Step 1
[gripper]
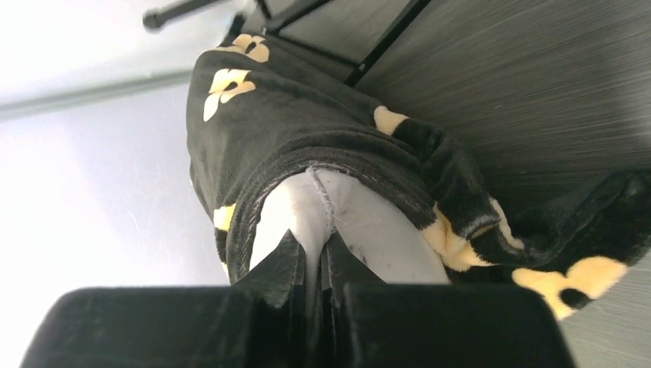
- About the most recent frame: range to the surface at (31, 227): 27.3 in
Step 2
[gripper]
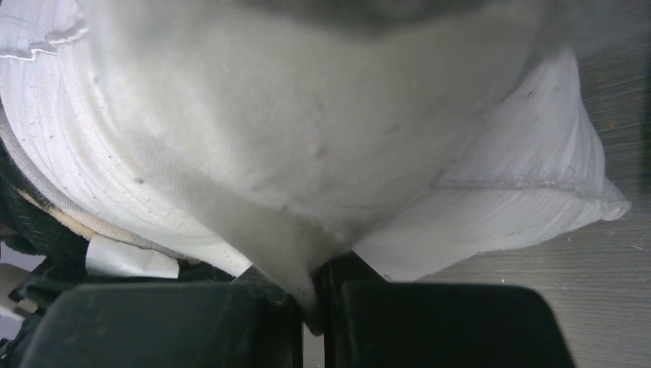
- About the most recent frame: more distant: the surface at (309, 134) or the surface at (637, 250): The surface at (637, 250)
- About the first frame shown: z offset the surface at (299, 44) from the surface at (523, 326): 14.5 in
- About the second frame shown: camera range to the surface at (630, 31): 9.3 in
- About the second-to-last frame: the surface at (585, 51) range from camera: 9.2 in
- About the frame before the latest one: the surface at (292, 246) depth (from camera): 4.2 in
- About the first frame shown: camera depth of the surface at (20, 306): 26.9 in
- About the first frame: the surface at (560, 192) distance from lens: 11.0 in
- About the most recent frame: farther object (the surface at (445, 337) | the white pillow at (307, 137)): The white pillow at (307, 137)
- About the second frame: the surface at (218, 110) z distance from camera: 5.9 in
